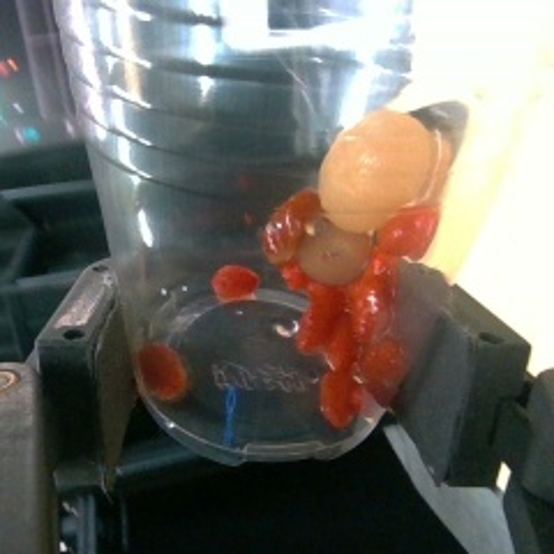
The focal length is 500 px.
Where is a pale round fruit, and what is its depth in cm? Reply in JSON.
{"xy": [377, 167], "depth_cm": 6.2}
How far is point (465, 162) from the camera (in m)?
0.063
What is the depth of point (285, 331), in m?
0.077
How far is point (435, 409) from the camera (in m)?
0.083
